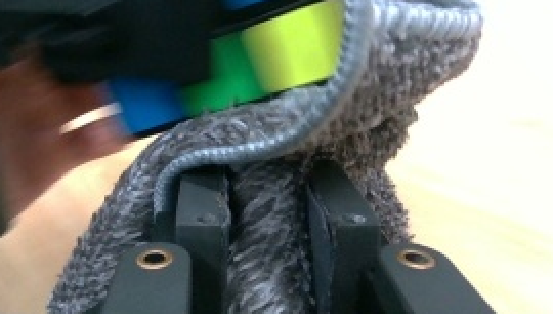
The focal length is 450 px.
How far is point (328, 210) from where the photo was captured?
3.12 inches

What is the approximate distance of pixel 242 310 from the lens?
0.079 meters

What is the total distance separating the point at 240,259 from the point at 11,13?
6.2 cm

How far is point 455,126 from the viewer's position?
1.055ft

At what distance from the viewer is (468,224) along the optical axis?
0.829ft

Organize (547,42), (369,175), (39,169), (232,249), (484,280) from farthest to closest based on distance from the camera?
1. (547,42)
2. (484,280)
3. (39,169)
4. (369,175)
5. (232,249)

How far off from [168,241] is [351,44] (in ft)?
0.155

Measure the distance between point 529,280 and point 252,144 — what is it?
195mm

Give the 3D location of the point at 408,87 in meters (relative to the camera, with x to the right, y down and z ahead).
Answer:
(0.026, -0.014, 0.094)

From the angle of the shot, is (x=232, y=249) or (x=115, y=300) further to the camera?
(x=232, y=249)

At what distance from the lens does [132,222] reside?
9.3cm

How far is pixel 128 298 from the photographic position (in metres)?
0.058

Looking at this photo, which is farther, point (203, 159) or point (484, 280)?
point (484, 280)

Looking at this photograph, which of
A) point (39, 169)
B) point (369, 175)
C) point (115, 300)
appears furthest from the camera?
point (39, 169)

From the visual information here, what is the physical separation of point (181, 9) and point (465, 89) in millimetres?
318

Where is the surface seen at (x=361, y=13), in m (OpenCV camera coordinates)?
(0.014, -0.025, 0.079)

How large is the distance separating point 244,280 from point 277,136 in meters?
0.027

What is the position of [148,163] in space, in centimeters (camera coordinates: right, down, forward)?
(-2.7, 0.1, 9.2)

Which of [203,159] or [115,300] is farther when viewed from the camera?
[203,159]

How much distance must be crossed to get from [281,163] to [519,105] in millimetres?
299

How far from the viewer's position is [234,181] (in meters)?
0.091

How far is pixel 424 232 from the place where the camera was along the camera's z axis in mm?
250

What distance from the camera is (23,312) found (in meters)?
0.224
